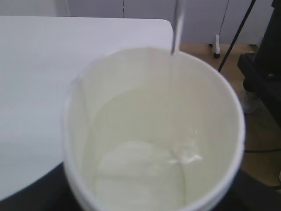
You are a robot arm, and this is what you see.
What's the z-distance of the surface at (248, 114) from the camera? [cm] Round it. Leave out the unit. 141
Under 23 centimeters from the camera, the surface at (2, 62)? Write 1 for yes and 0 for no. 0
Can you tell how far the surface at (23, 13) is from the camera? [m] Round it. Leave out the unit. 1.02
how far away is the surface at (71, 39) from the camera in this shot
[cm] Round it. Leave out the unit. 49
